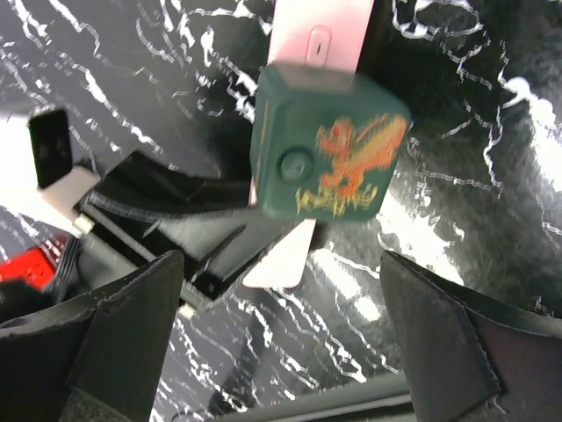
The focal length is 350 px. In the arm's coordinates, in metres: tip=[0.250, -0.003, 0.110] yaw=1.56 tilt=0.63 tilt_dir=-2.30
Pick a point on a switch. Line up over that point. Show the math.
Switch: pixel (320, 35)
Going straight down, the gripper lands at: (355, 183)
Offset right in the picture ≈ -0.012 m
Offset up in the picture ≈ 0.087 m
Picture right, in the arm's axes = (cos(yaw), sin(yaw)) = (cos(1.56), sin(1.56)) = (0.011, 1.000)
Picture up, in the arm's axes = (-sin(yaw), cos(yaw)) = (-1.000, 0.011)
Move = offset right · picture right + offset up · picture up = -0.012 · (0.011, 1.000) + 0.087 · (-1.000, 0.011) = (-0.087, -0.011) m
Target = tip + move = (0.250, -0.003) + (-0.087, -0.011) = (0.163, -0.014) m
Length of the move = √((-0.087)² + (-0.011)²) = 0.088 m
Lined up before the move (within 0.02 m)? 0.088 ≥ 0.02, so no
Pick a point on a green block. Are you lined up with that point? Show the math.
Green block: pixel (328, 135)
Going straight down, the gripper lands at: (355, 183)
Offset right in the picture ≈ 0.013 m (as if seen from straight overhead; perspective puts the point's pixel left of the landing spot)
Offset up in the picture ≈ 0.052 m
Picture right, in the arm's axes = (cos(yaw), sin(yaw)) = (cos(1.56), sin(1.56)) = (0.011, 1.000)
Picture up, in the arm's axes = (-sin(yaw), cos(yaw)) = (-1.000, 0.011)
Move = offset right · picture right + offset up · picture up = 0.013 · (0.011, 1.000) + 0.052 · (-1.000, 0.011) = (-0.052, 0.014) m
Target = tip + move = (0.250, -0.003) + (-0.052, 0.014) = (0.198, 0.011) m
Length of the move = √((-0.052)² + 0.014²) = 0.054 m
Lined up (within 0.02 m)? 0.054 ≥ 0.02, so no
